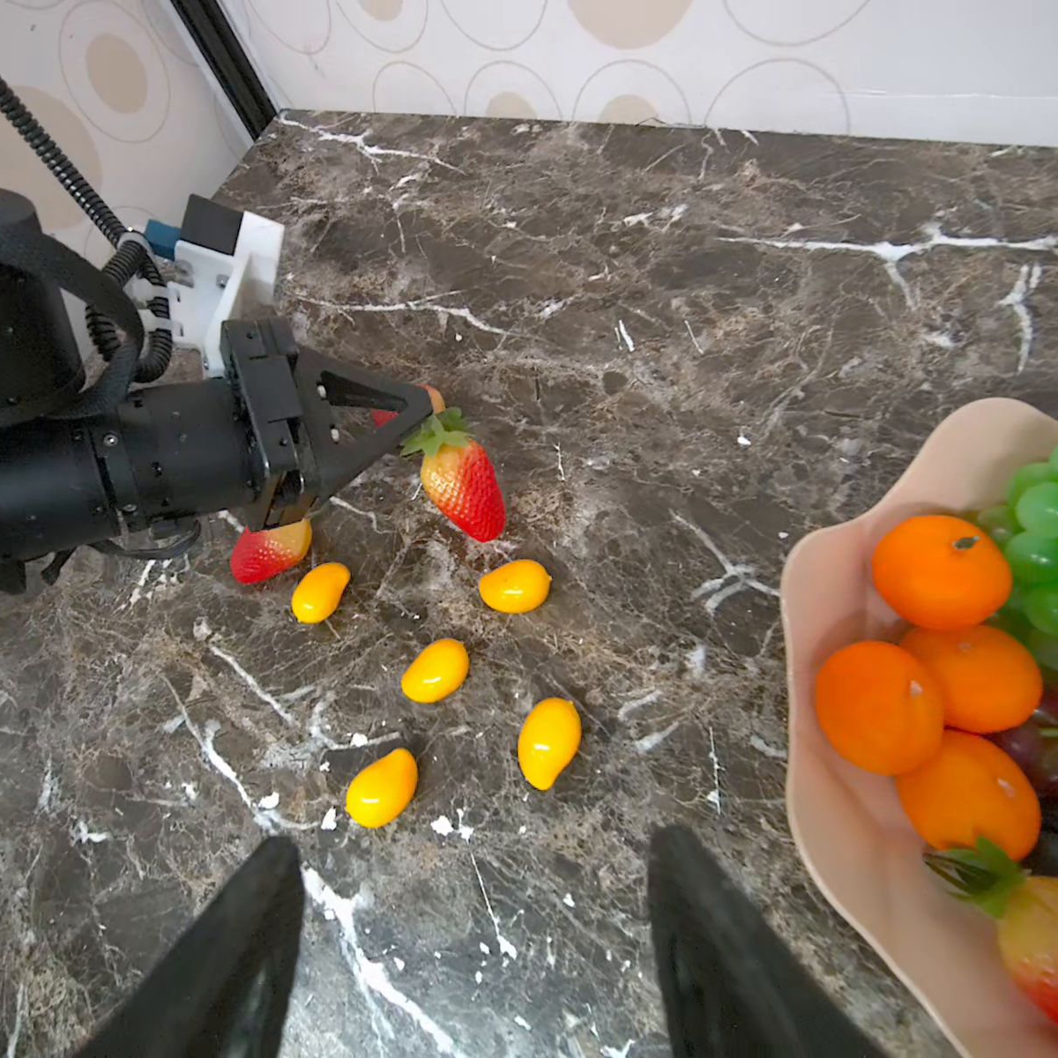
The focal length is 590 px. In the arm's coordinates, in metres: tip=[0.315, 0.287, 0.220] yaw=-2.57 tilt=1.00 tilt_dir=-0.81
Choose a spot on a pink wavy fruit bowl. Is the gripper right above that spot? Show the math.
Pink wavy fruit bowl: at (822, 825)
Spot straight below the gripper: (605, 869)
Error right in the image ≈ 0.081 m
Error up in the image ≈ 0.011 m
Image right, in the arm's axes = (cos(yaw), sin(yaw)) = (cos(-2.57), sin(-2.57)) = (-0.841, -0.541)
Image up, in the arm's axes = (-sin(yaw), cos(yaw)) = (0.541, -0.841)
Move = error right × image right + error up × image up = 0.081 × (-0.841, -0.541) + 0.011 × (0.541, -0.841) = (-0.062, -0.053) m
Target = tip + move = (0.315, 0.287) + (-0.062, -0.053) = (0.253, 0.234) m
Distance to move = √((-0.062)² + (-0.053)²) = 0.082 m
Lined up (within 0.02 m)? 0.082 ≥ 0.02, so no
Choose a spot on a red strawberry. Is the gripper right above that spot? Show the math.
Red strawberry: at (465, 486)
Spot straight below the gripper: (605, 869)
Error right in the image ≈ -0.048 m
Error up in the image ≈ 0.169 m
Image right, in the arm's axes = (cos(yaw), sin(yaw)) = (cos(-2.57), sin(-2.57)) = (-0.841, -0.541)
Image up, in the arm's axes = (-sin(yaw), cos(yaw)) = (0.541, -0.841)
Move = error right × image right + error up × image up = -0.048 × (-0.841, -0.541) + 0.169 × (0.541, -0.841) = (0.132, -0.116) m
Target = tip + move = (0.315, 0.287) + (0.132, -0.116) = (0.447, 0.171) m
Distance to move = √(0.132² + (-0.116)²) = 0.176 m
Lined up (within 0.02 m)? 0.176 ≥ 0.02, so no
